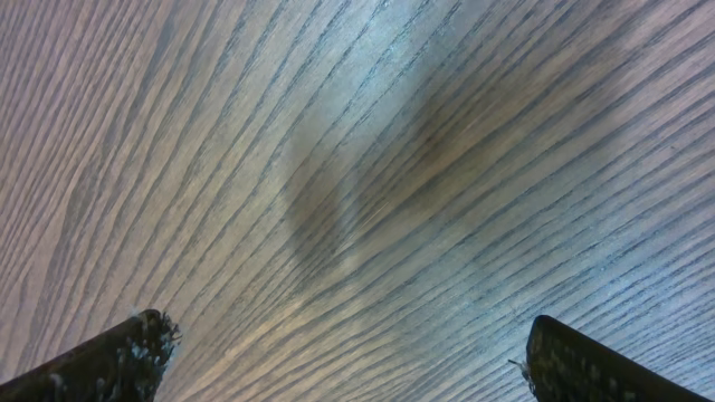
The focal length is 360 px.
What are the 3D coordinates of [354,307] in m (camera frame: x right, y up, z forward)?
(0.000, -0.052, 0.173)

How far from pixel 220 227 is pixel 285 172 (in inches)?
1.84

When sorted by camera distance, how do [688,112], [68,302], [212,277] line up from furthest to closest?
[68,302] > [212,277] > [688,112]

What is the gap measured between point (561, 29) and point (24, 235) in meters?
0.291

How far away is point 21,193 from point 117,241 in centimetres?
6.4

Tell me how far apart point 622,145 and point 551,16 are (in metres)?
0.051

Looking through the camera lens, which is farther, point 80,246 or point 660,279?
point 80,246

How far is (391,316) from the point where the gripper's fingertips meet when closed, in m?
0.080

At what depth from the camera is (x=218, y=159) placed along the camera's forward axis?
0.165m

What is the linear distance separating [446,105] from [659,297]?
11.1 cm

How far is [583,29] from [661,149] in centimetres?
4.9

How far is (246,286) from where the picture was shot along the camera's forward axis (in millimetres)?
185

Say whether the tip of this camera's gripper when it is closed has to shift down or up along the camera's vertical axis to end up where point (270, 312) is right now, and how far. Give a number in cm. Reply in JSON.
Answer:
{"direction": "down", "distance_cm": 2.3}

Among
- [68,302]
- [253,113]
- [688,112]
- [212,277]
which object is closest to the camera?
[688,112]

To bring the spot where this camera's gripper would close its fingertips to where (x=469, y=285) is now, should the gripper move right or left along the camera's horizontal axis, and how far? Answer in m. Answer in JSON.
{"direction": "right", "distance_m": 0.050}

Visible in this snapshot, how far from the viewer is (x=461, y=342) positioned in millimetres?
166

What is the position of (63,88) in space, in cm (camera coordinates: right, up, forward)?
(-14.1, 5.4, 17.3)

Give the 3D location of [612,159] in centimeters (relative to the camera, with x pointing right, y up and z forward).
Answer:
(9.2, 1.4, 12.8)

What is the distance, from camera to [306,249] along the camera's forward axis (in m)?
0.169

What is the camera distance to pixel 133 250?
0.642 ft

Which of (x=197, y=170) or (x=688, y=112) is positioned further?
(x=197, y=170)

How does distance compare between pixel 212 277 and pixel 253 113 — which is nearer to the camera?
pixel 253 113

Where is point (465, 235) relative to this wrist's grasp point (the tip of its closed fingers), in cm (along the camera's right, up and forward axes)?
(4.6, 2.0, 5.4)

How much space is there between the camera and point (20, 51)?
173mm

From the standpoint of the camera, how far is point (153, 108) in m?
0.165

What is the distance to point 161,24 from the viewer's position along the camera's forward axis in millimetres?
152

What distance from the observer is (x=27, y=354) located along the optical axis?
25.0 cm
